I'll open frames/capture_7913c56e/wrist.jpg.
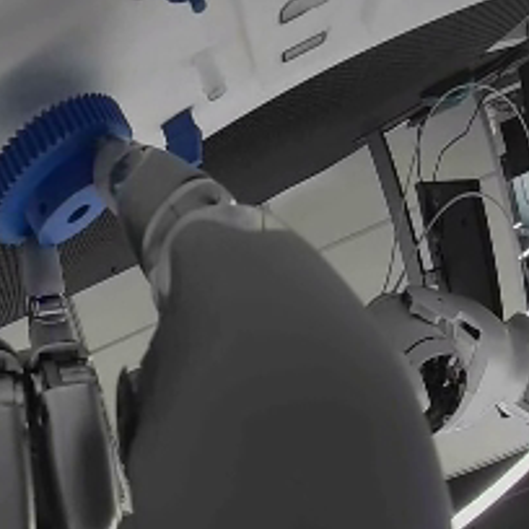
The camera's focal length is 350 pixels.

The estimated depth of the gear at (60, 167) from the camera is 11.1 cm.
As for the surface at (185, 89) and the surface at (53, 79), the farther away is the surface at (185, 89).
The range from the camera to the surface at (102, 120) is 11.4 cm.
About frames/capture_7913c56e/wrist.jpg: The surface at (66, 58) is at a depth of 10.3 cm.
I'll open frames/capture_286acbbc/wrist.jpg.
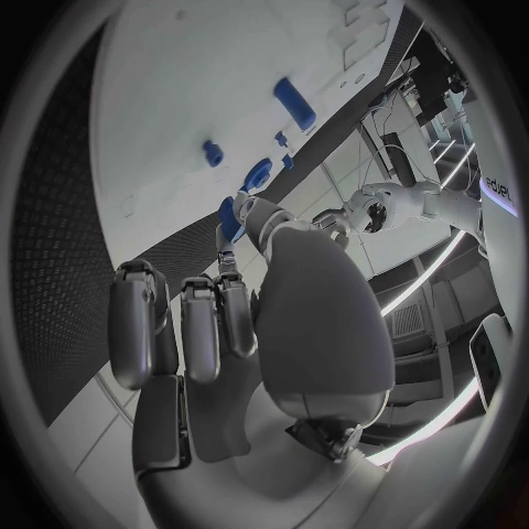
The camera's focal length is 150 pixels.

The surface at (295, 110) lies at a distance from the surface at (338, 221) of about 32.4 cm.
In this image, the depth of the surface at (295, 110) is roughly 9.1 cm.
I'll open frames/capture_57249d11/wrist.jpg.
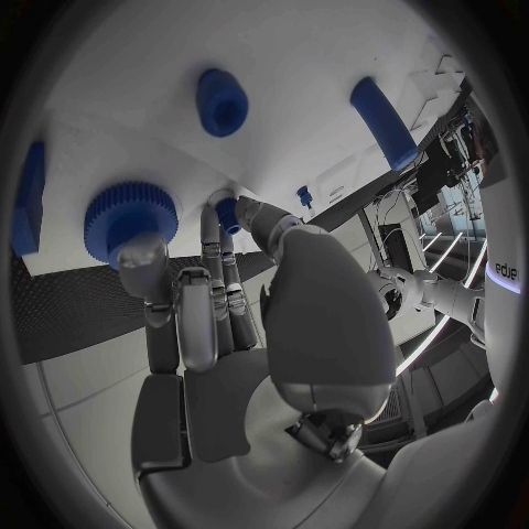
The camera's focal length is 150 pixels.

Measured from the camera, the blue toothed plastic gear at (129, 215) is 5.9 cm away.
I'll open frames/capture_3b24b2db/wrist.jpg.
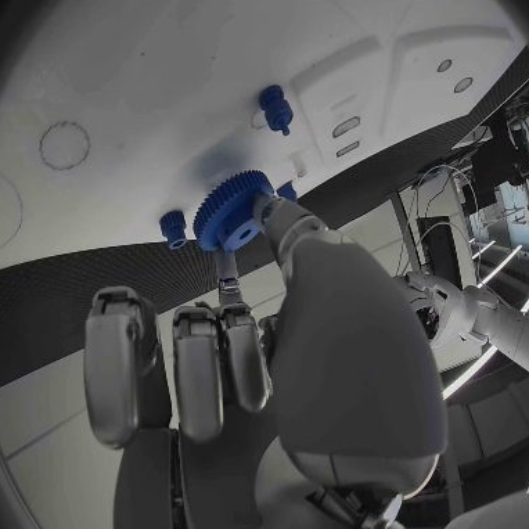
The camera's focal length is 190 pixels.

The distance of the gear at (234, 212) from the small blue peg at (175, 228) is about 6.3 cm.
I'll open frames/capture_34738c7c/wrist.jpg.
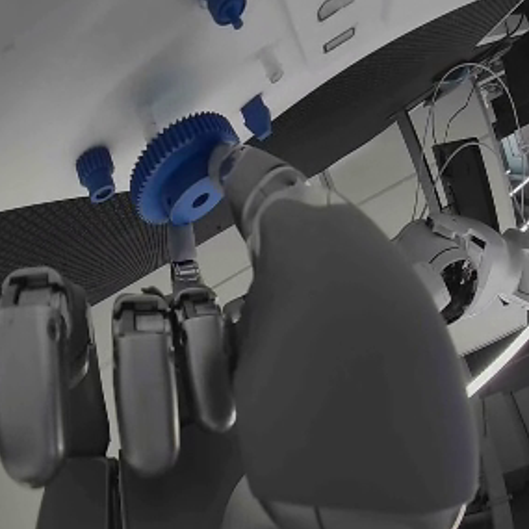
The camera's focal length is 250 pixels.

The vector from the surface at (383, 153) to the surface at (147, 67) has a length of 155.0 cm.
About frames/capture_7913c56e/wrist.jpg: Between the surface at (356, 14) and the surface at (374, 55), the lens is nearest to the surface at (356, 14).
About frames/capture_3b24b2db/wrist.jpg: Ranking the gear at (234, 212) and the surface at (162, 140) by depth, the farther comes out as the gear at (234, 212).
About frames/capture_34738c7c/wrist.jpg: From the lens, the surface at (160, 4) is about 7.4 cm away.
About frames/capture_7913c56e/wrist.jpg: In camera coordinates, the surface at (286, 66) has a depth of 19.8 cm.
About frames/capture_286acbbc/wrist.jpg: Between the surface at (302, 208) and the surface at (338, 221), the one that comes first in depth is the surface at (338, 221).
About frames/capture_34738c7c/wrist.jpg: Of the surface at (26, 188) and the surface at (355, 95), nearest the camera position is the surface at (26, 188).
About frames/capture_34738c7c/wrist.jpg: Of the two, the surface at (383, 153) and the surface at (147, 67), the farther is the surface at (383, 153).
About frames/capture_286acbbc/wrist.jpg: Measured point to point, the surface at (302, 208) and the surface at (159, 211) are 163.3 cm apart.
